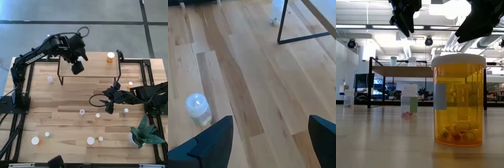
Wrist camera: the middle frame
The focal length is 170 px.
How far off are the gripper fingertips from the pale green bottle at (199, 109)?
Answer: About 18 centimetres from the pale green bottle at (199, 109).
